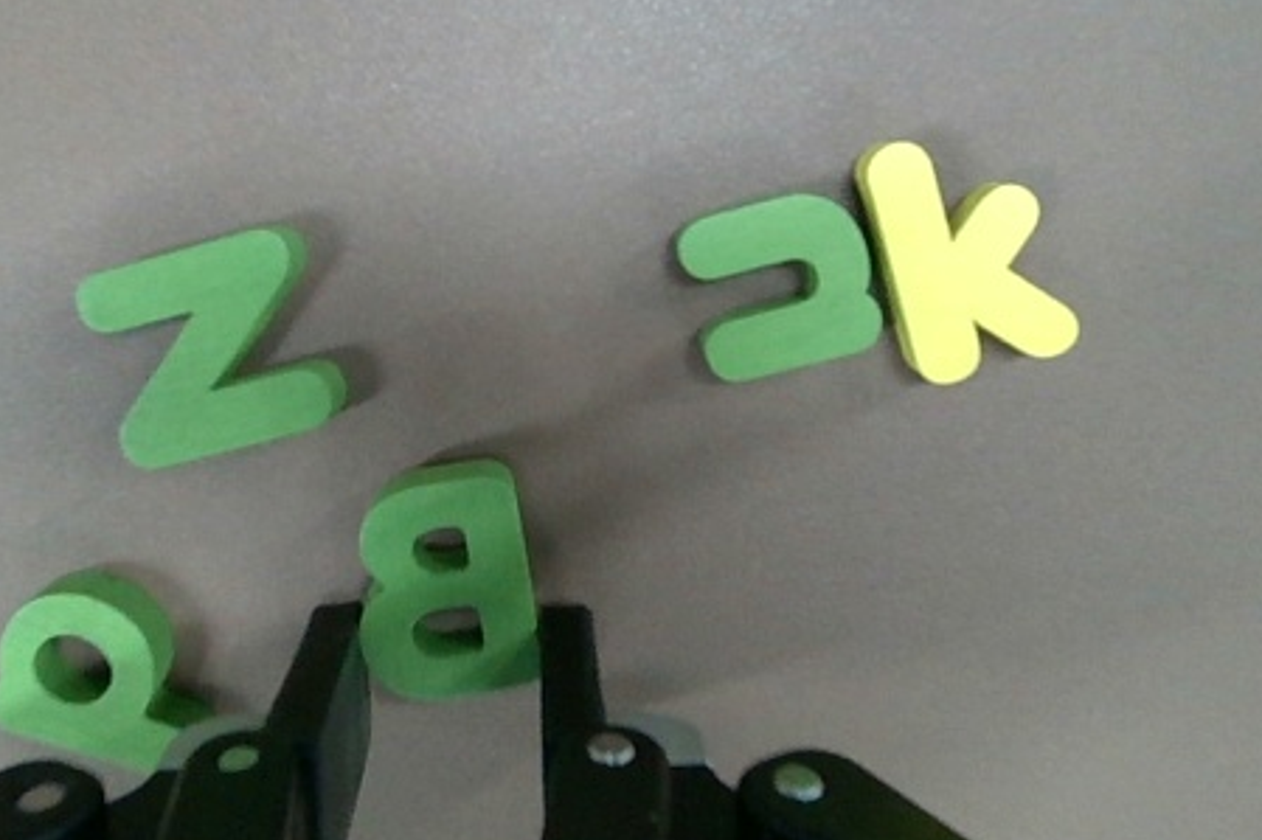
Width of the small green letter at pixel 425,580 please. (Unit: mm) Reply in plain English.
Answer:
Side to side, the width of the small green letter at pixel 425,580 is about 22 millimeters.
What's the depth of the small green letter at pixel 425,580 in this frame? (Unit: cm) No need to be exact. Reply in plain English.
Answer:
The small green letter at pixel 425,580 is at a depth of 15 centimeters.
